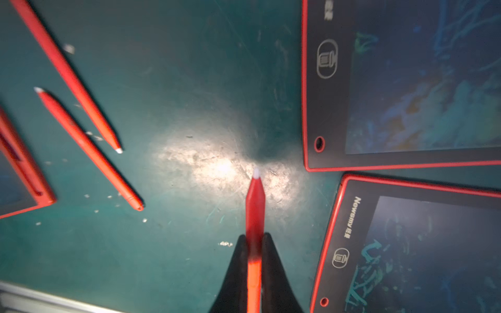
In the wrist view, how should the gripper be shifted to sit in line with the tablet at column 411, row 256?
Answer: 5.4in to the right / 2.3in down
would 0.9in of forward travel leave the gripper short of the tablet at column 411, row 256
Write 1 for yes and 0 for no.
Answer: 1
What's the fingertip-to-target distance if the target is the red stylus at column 256, row 198?
Answer: 1.1in
